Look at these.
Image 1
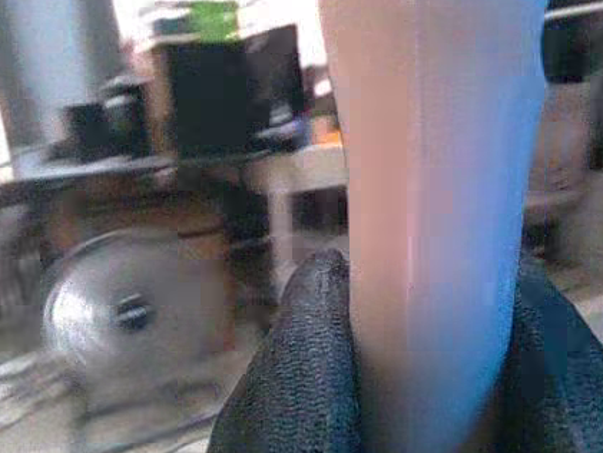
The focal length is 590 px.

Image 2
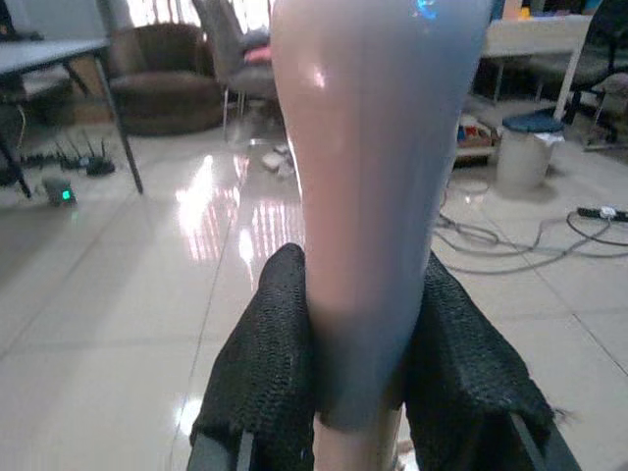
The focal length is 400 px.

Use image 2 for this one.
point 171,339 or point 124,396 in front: point 124,396
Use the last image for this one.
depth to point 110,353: 99.7 centimeters
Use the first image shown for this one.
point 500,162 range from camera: 6.0 centimeters
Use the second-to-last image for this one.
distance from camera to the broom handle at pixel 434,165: 5.9 centimeters
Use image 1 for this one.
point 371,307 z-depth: 6.6 centimeters
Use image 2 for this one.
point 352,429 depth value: 7.9 centimeters
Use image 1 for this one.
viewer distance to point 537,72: 6.0 centimeters
